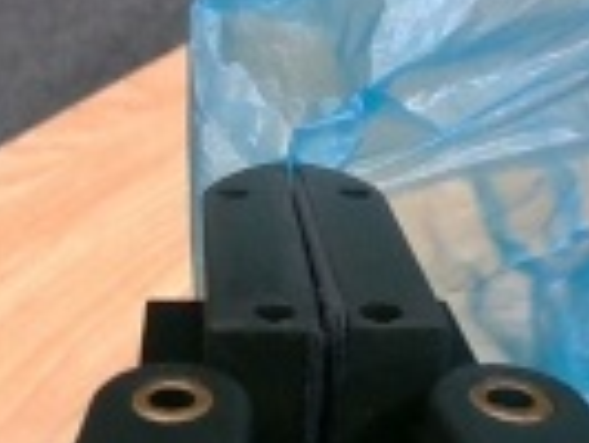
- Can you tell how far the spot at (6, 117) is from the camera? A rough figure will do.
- ~52 inches
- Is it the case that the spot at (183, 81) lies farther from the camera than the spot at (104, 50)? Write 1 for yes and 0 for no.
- 0
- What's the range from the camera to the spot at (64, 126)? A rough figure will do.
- ~18 inches
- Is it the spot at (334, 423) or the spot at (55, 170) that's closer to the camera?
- The spot at (334, 423)
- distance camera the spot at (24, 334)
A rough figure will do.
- ~15 inches
